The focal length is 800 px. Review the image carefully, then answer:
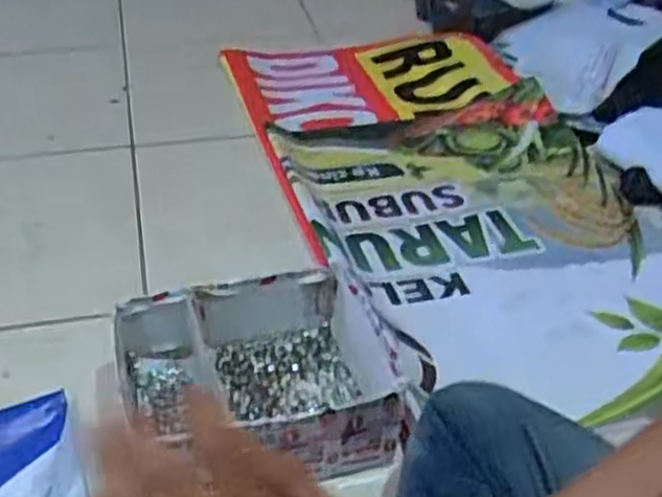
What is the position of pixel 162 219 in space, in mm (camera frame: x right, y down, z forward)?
(-279, -49, 1322)

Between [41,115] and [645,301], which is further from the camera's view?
[41,115]

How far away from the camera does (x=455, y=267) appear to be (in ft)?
3.575

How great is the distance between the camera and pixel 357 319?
87.2 centimetres

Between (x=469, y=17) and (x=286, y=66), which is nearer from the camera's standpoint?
(x=286, y=66)

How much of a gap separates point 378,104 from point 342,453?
0.807 m

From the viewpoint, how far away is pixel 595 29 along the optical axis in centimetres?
167.6

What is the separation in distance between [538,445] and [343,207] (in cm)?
58.7

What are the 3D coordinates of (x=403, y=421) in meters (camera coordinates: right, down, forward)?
(0.072, 0.172, 0.800)

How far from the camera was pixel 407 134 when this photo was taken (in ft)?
4.447

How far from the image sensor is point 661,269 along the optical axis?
1.099 metres

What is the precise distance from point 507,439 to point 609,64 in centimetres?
101.6

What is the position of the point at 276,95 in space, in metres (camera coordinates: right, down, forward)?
(-0.098, -0.275, 1.440)

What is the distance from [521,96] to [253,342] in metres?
0.729

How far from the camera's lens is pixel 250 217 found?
138.9 centimetres

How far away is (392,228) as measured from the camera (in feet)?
3.822

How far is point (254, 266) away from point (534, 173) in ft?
1.675

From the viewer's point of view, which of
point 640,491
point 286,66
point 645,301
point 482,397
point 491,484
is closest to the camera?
point 640,491

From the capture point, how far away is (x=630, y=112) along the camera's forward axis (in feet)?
4.270

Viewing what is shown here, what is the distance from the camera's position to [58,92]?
138.3 cm

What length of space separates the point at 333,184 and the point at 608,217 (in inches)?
16.10

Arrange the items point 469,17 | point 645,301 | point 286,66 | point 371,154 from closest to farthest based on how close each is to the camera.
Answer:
point 645,301, point 371,154, point 286,66, point 469,17

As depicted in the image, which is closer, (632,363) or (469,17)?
(632,363)
